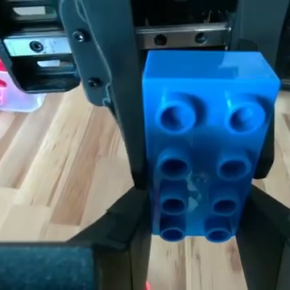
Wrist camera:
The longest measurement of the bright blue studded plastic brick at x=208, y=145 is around 6.3 cm.
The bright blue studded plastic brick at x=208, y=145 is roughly 3.3 cm across.
